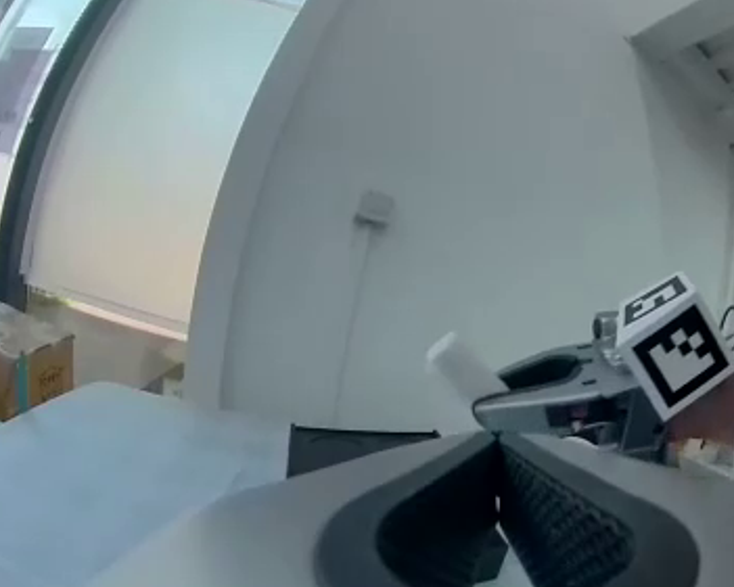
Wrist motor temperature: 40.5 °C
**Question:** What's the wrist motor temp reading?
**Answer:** 40.5 °C

**Question:** Please report the distance between the lens and the box @ [348, 445].
**Answer:** That's 47.6 centimetres.

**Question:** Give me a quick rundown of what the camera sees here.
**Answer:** The view looks past dark gripper fingers at a plain pale wall, with a light-coloured surface at lower left and a window with a blind at upper left. On the right, another gripper with a black-and-white marker cube is next to a white cylindrical object. A cardboard box sits at the left edge.

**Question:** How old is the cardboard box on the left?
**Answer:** Can't tell from the photo.

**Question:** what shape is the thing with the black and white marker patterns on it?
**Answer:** It's a cube.

